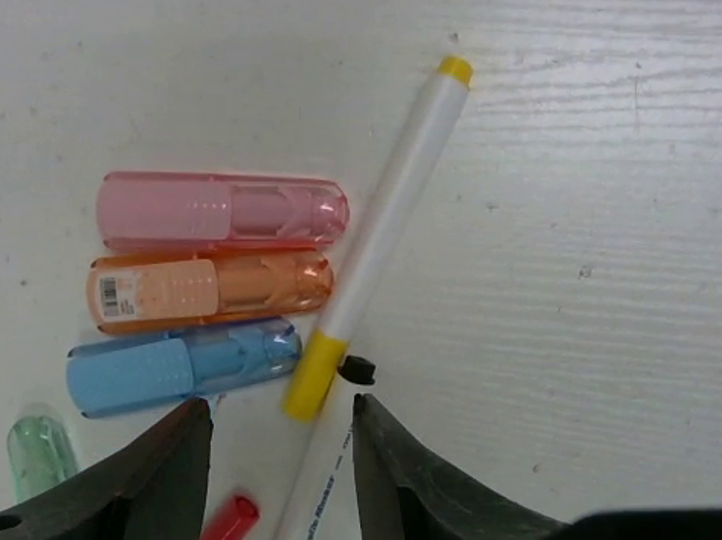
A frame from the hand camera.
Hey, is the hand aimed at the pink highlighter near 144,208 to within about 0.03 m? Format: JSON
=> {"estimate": false}
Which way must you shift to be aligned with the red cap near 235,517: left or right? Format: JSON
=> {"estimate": "left"}
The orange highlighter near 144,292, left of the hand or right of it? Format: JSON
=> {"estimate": "left"}
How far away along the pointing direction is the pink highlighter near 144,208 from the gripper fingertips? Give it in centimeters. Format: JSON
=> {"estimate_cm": 7.8}
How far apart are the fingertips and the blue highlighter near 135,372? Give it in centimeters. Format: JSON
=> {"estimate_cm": 7.9}
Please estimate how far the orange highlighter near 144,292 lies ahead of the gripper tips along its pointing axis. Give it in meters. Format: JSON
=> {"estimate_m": 0.060}
